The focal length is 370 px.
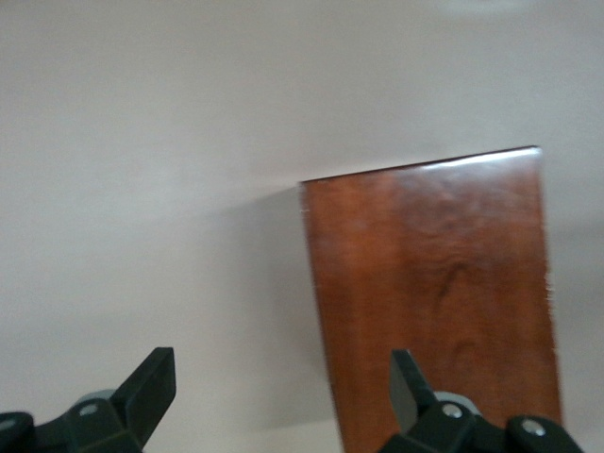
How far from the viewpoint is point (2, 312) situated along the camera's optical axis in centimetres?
60.2

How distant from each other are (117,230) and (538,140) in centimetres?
70.8

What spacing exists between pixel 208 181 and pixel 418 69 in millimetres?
383

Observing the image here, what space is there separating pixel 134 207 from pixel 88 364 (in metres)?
0.28

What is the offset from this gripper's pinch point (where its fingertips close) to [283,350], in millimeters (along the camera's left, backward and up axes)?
(26, -456, -141)

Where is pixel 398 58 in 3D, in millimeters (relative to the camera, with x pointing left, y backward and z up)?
(-150, -581, 274)

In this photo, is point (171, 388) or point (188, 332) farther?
point (188, 332)

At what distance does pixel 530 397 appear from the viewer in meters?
0.41

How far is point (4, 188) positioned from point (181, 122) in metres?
0.31

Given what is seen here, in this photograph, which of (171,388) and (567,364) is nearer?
(171,388)

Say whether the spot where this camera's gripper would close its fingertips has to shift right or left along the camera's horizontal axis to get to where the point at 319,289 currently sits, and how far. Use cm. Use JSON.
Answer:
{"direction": "right", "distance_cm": 2.6}

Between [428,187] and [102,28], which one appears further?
[102,28]

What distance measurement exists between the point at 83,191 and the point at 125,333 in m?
0.24

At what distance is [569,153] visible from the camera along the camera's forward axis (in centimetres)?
60.2

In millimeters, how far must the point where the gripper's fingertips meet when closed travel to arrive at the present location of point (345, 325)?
246

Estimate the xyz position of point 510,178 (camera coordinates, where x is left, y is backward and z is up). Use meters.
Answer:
(-0.220, -0.389, 0.055)

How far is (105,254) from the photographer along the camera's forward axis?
1.962 ft

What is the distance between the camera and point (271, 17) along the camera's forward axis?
0.57m

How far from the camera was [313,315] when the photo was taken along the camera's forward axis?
0.61 m

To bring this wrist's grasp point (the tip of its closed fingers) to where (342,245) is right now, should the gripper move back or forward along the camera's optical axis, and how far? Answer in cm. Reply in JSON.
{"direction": "forward", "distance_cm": 22.7}

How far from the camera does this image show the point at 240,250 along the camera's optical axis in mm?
603

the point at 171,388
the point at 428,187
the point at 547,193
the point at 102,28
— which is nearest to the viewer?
the point at 171,388

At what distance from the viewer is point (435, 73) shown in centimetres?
58.4

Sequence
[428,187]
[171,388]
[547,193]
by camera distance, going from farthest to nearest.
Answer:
1. [547,193]
2. [428,187]
3. [171,388]

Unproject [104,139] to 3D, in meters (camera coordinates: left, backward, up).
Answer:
(0.321, -0.581, 0.146)

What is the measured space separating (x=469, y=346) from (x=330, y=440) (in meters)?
0.36

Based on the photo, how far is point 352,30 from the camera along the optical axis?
57.5cm
